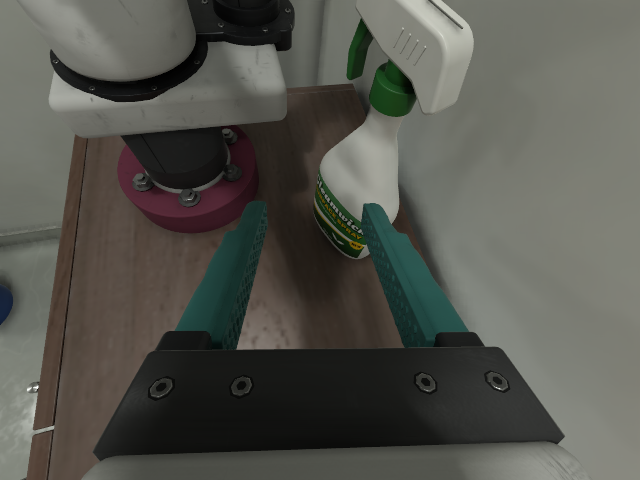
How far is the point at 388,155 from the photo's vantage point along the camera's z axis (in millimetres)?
230

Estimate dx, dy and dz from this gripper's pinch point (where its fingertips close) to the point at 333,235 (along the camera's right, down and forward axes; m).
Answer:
(0.020, 0.010, 0.183)

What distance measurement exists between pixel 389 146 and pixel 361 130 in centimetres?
2.7

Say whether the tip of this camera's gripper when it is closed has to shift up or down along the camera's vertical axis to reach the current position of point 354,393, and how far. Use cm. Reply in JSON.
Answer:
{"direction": "down", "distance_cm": 4.5}

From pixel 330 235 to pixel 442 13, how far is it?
9.74 inches

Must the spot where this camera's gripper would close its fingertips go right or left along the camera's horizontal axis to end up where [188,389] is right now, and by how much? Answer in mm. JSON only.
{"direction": "left", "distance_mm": 22}

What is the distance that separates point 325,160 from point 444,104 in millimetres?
141

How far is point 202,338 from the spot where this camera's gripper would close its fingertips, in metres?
0.107

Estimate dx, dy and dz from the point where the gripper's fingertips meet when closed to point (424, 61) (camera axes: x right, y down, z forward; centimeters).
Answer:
(6.1, -8.4, -1.5)

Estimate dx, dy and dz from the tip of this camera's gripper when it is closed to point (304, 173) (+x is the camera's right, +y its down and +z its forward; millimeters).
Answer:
(-21, -87, 255)

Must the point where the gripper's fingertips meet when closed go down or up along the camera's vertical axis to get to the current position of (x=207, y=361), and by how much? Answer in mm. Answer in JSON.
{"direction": "down", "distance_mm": 41}

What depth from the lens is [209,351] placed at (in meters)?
0.061

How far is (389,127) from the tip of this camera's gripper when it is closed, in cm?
9.7

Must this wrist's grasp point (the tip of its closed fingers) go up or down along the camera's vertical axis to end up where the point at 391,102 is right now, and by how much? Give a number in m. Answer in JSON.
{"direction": "up", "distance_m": 0.077}

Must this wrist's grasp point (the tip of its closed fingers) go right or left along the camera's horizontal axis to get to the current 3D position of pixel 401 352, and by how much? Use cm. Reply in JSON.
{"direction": "right", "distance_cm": 2.2}

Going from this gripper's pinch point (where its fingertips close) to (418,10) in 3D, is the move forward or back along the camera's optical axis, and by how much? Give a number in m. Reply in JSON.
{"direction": "back", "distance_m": 0.024}

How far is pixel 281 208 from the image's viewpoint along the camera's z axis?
0.393 meters

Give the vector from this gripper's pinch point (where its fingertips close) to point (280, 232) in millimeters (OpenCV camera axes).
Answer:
(-51, 5, 210)

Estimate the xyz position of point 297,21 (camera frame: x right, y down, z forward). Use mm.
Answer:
(-53, -514, 648)

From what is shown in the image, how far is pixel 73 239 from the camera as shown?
13.66 inches
